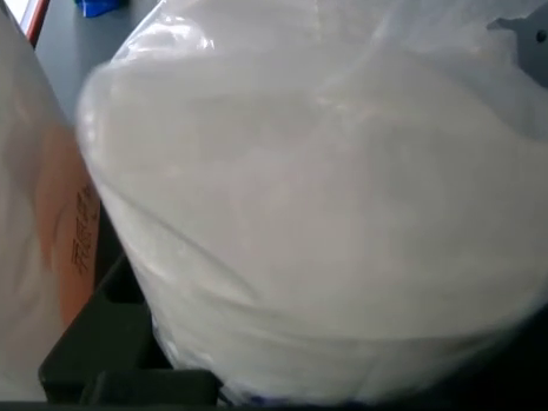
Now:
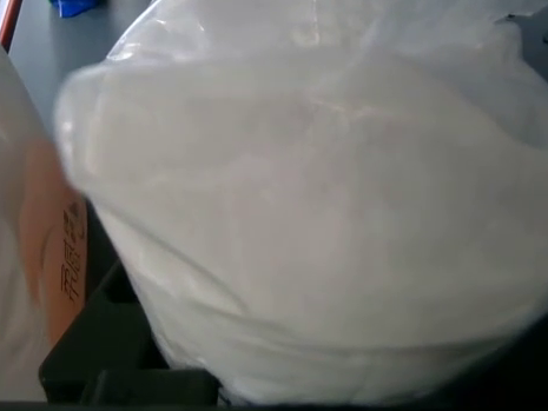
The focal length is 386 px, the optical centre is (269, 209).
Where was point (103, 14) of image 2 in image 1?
[125, 15]
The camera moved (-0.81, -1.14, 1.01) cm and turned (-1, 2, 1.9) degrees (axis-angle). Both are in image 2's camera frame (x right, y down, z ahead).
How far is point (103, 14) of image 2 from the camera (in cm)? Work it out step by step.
In image 1: (125, 15)
Lens distortion: small
With the camera's turn undone = (125, 15) rotated by (1, -2, -1.9) degrees = (101, 9)
Parallax in y = 9 - 14 = -5 px, too small to triangulate
Depth ≈ 35.0 cm
